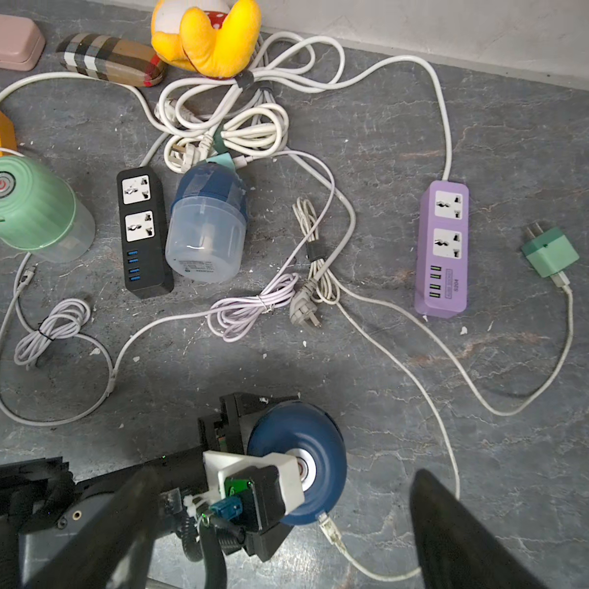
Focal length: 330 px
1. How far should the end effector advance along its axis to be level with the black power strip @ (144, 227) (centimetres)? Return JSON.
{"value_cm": 33.8}
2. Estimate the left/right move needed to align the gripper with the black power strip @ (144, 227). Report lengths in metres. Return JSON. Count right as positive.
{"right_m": -0.183}
